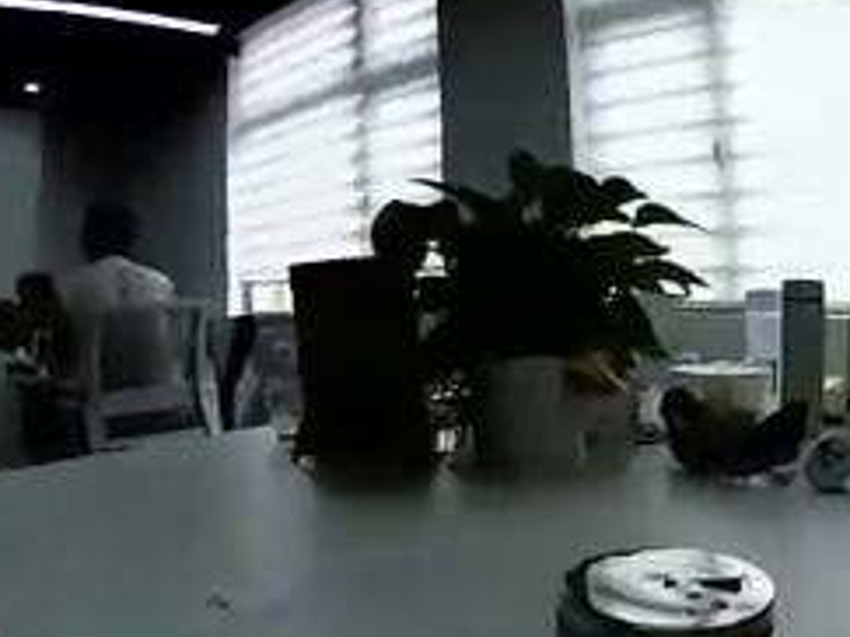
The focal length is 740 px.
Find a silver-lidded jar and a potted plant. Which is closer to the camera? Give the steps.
Silver-lidded jar: at (662, 628), depth: about 14.6 cm
Potted plant: at (554, 260), depth: about 80.1 cm
Depths: 14.6 < 80.1
Answer: silver-lidded jar
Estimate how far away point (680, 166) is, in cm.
235.4
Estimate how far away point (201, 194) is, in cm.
447.6
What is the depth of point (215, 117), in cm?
432.2
